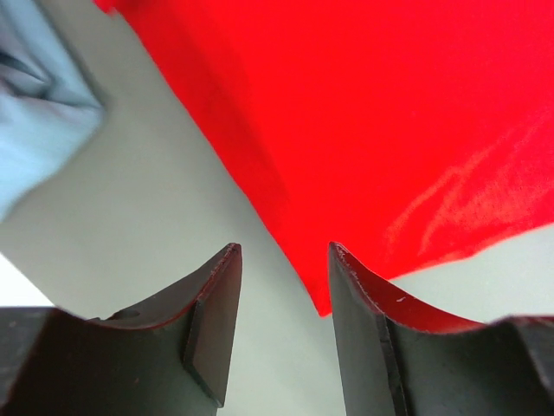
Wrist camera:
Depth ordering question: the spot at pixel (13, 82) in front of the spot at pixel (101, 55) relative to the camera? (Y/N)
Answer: Y
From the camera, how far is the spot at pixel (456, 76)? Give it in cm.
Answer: approximately 15.2 centimetres
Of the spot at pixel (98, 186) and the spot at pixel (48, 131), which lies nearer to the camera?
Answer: the spot at pixel (48, 131)
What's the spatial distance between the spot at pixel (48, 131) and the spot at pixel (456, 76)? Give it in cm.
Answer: approximately 19.5 centimetres
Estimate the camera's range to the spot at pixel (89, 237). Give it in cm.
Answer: approximately 25.0 centimetres
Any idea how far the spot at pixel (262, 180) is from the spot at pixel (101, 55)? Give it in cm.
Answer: approximately 11.2 centimetres
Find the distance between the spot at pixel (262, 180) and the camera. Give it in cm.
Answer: approximately 19.5 centimetres
